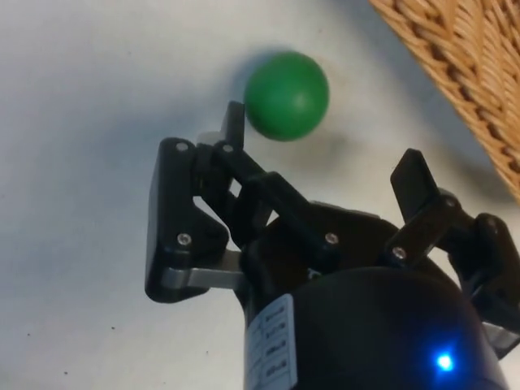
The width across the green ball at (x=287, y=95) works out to 4.4 cm.
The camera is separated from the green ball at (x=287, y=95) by 23.2 cm.
